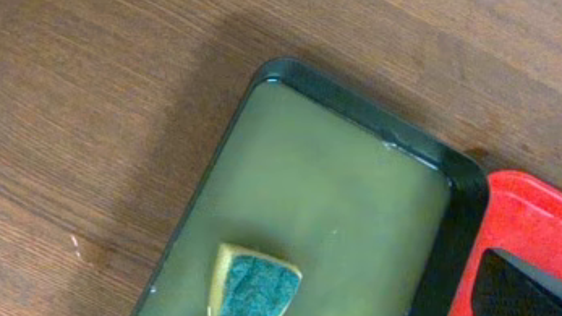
1. pointing at the sponge: required horizontal and vertical move
In centimeters, please. Leave out the unit. Use signs: + is right and down.
(+2.4, +18.9)
2. How far to the left or right of where the gripper is pointing is the red tray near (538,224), in centimeters? Leave out the unit. Positive means right.
+25.1
3. Would a 15 cm advance of the TCP along its approach vector fall short of the red tray? (yes/no)
yes
4. Estimate how much forward motion is left before the fingertips draw even with the sponge. In centimeters, please. Leave out the unit.
18.1
